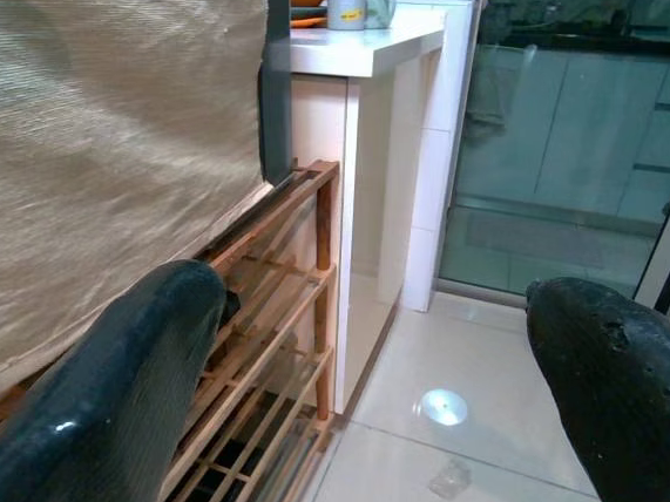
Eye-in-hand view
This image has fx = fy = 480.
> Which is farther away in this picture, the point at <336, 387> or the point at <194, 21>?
The point at <336, 387>
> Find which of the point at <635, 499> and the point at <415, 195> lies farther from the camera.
The point at <415, 195>
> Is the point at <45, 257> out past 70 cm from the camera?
No
